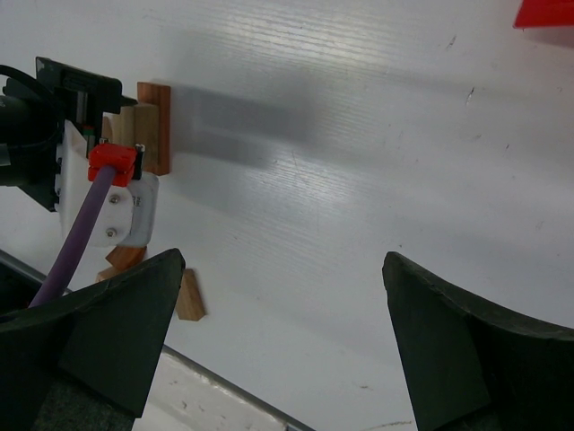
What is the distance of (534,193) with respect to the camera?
0.235m

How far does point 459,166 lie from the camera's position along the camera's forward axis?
25.1 cm

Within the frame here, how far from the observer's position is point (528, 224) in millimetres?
242

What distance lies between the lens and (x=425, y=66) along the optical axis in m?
0.242

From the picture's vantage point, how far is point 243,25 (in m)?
0.290

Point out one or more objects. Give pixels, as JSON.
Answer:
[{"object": "red plastic bin", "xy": [547, 13]}]

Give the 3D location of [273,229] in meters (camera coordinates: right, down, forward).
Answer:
(-0.019, 0.015, 0.336)

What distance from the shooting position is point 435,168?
25.8cm

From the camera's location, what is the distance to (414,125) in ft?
0.839

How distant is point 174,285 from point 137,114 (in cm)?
23.2

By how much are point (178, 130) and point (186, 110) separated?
0.075 feet

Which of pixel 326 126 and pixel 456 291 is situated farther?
pixel 326 126

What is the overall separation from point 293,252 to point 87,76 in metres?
0.212

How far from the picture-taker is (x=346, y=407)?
0.362m

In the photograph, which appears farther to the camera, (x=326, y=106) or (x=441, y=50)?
(x=326, y=106)

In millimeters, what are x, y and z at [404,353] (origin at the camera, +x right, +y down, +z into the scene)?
(37, 47, 119)

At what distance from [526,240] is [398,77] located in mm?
146

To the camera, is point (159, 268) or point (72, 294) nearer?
point (72, 294)
